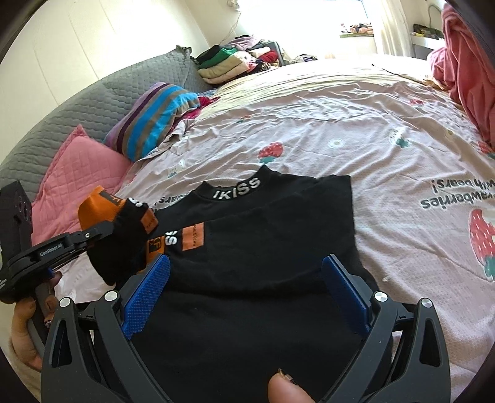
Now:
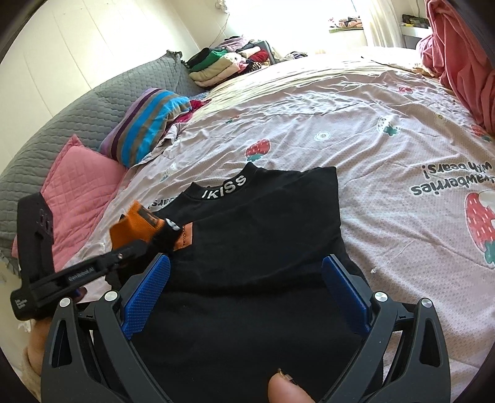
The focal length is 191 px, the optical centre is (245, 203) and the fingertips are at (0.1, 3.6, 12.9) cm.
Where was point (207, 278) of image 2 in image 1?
[221, 280]
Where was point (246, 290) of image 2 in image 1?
[262, 294]
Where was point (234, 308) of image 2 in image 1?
[249, 311]
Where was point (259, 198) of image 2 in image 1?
[275, 202]
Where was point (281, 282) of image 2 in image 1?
[298, 287]
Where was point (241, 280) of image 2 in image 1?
[257, 284]
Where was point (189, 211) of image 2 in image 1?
[200, 211]
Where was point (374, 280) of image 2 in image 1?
[385, 288]
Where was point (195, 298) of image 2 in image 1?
[207, 300]
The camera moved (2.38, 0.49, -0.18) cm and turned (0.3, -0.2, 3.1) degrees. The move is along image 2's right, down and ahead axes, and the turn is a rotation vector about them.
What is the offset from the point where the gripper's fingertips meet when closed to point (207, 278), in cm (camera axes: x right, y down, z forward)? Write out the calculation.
In image 1: (221, 280)
Lens distortion: too large to triangulate
Depth by eye ≈ 21.9 cm
Right of the camera ≈ -4.7 cm
Down from the camera ≈ 9.2 cm
From the fingertips = (right, down, depth) - fingertips = (-4.7, 9.2, 21.9) - (0.1, 3.6, 12.9) = (-4.8, 5.6, 9.0) cm
Would closing now pinch that exact spot? no
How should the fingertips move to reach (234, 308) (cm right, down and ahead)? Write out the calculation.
In image 1: (249, 311)
Lens distortion: too large to triangulate
Depth by eye ≈ 18.6 cm
Right of the camera ≈ -1.2 cm
Down from the camera ≈ 11.4 cm
From the fingertips = (right, down, depth) - fingertips = (-1.2, 11.4, 18.6) - (0.1, 3.6, 12.9) = (-1.3, 7.8, 5.7) cm
Would closing now pinch that exact spot? no
